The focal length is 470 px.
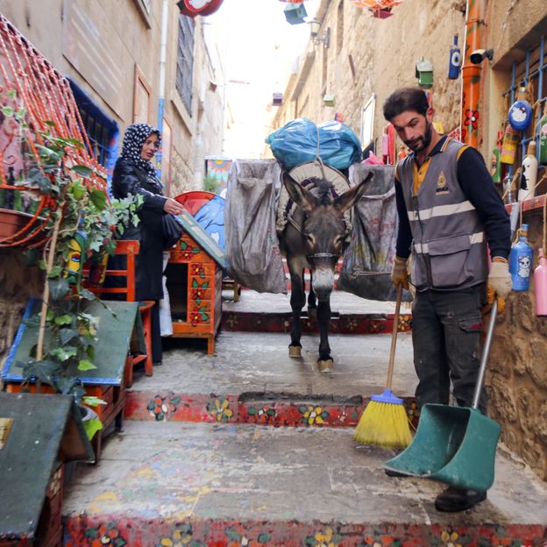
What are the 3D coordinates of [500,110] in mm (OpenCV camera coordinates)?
(1569, -1126, 3281)

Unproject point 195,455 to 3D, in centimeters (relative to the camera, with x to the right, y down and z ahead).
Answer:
(-43, 101, 263)

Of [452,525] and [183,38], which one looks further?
[183,38]

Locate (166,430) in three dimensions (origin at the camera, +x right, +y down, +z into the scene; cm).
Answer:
(-67, 99, 298)

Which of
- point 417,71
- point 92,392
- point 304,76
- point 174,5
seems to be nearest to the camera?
point 92,392

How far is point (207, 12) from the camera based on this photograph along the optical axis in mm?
5789

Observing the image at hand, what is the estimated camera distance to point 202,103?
1522cm

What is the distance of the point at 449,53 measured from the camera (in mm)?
4762

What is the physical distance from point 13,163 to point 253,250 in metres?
2.40

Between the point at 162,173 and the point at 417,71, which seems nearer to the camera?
the point at 417,71

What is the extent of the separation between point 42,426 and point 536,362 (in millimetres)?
2339

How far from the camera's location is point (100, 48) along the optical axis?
17.2ft

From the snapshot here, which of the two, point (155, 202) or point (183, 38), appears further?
point (183, 38)

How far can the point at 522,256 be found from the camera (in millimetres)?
2344

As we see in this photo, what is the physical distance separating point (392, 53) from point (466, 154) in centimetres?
601

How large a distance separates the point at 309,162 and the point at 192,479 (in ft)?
9.44

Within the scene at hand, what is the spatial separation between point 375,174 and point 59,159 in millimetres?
3169

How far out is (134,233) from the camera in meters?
3.70

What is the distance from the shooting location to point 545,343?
7.70 feet

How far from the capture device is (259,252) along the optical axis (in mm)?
4418

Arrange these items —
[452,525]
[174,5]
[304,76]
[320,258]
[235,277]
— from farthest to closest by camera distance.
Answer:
1. [304,76]
2. [174,5]
3. [235,277]
4. [320,258]
5. [452,525]

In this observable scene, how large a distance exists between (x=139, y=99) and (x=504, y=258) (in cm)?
640

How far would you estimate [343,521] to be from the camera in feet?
6.61
